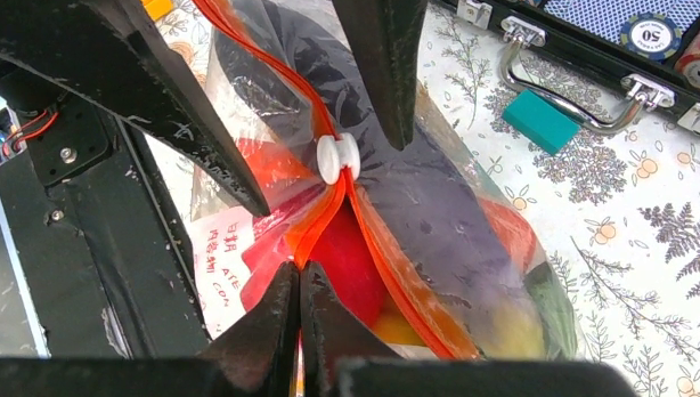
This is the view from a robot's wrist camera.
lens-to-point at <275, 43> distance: 0.181 m
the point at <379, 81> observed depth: 0.135 m
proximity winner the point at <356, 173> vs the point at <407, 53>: the point at <407, 53>
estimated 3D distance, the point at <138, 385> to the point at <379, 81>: 0.114 m
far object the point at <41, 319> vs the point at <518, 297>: the point at <41, 319>
